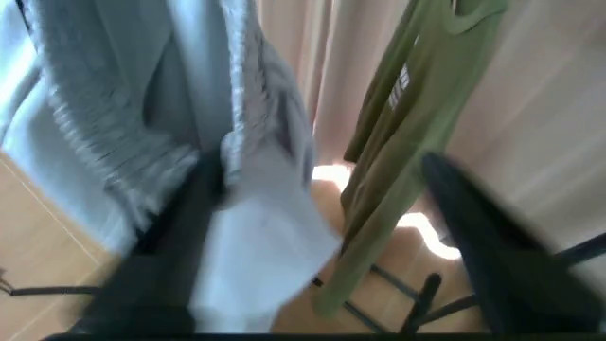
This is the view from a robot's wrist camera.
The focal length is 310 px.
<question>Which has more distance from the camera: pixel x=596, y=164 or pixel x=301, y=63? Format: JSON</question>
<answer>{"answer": "pixel x=301, y=63"}</answer>
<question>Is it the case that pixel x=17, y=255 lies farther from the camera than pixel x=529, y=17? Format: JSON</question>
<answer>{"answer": true}</answer>
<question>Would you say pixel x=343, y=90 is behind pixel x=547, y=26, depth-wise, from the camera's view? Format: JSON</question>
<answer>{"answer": true}</answer>
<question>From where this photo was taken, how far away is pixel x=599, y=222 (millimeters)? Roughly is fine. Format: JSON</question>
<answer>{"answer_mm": 728}</answer>
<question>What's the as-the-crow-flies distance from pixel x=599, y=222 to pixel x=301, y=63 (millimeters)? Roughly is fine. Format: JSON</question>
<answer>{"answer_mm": 863}</answer>
